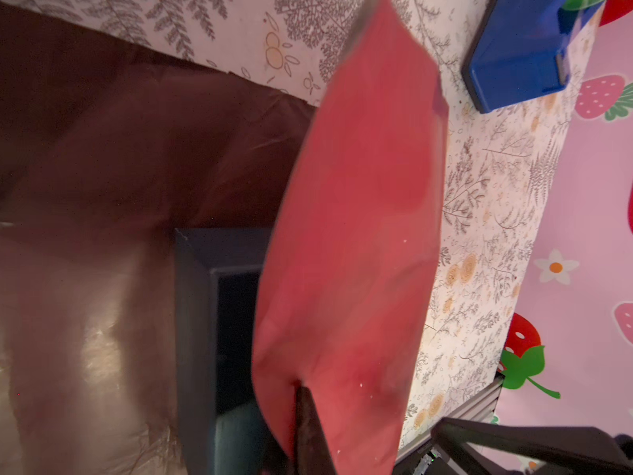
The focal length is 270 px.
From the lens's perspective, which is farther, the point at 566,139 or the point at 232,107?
the point at 566,139

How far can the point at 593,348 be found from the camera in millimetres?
506

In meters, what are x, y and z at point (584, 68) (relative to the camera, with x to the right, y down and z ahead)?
(0.422, -0.249, 0.469)

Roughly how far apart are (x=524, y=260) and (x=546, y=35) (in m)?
0.39

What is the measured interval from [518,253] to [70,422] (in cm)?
59.9

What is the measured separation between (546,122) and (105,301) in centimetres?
57.0

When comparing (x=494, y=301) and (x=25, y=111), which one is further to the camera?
(x=494, y=301)

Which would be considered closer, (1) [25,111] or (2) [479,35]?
(1) [25,111]

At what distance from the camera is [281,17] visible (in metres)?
0.15

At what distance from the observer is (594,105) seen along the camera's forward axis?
0.52 m

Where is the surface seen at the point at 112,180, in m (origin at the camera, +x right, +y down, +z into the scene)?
(-0.095, -0.024, 0.117)

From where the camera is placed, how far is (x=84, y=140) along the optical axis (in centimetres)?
10.8

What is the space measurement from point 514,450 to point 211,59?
0.784ft

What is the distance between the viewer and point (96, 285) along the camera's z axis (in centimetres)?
12.0

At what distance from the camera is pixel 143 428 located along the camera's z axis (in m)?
0.15

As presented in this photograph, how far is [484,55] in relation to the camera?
254 mm

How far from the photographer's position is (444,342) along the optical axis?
37.8 cm
